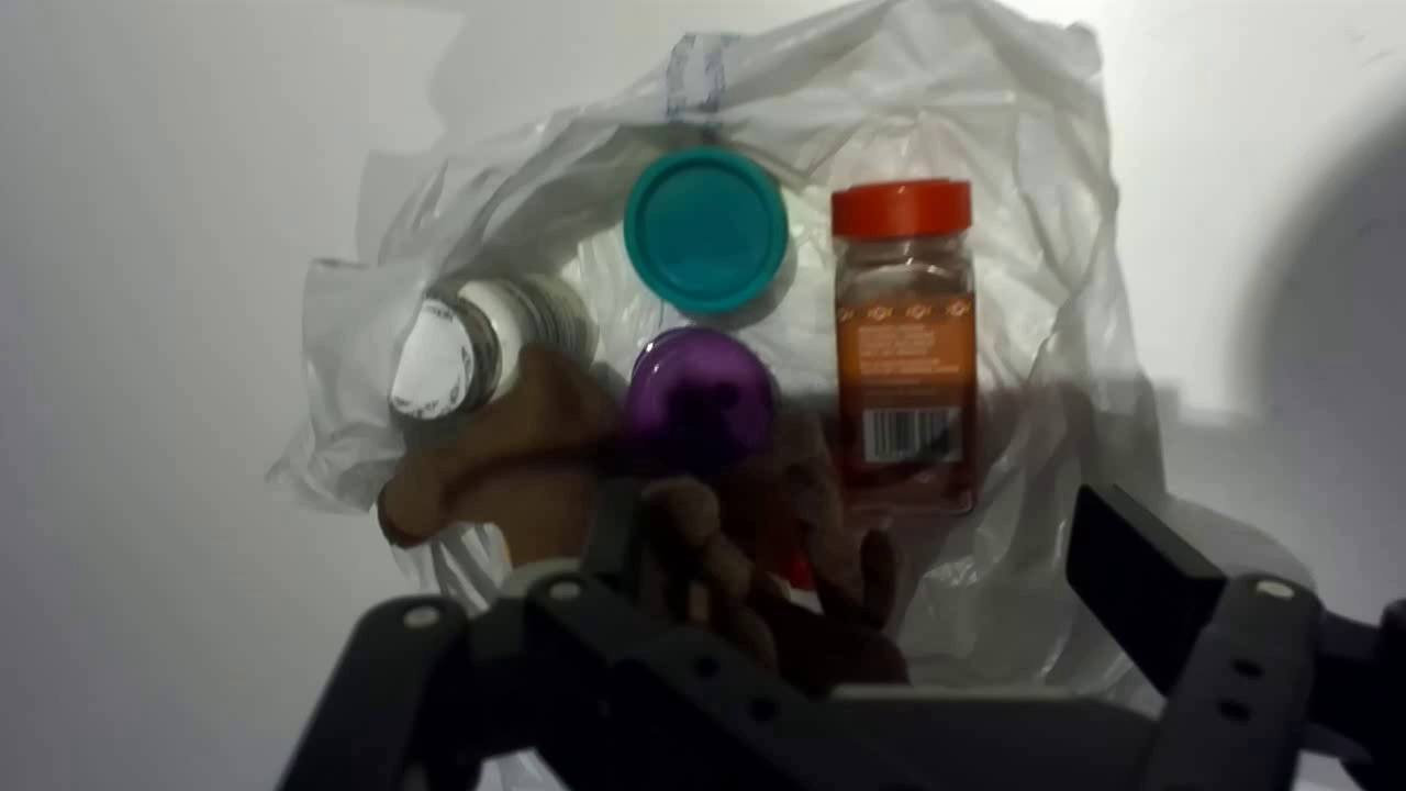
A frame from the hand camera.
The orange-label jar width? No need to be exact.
42 mm
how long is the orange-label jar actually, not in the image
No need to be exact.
105 mm
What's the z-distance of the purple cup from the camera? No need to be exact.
260 mm
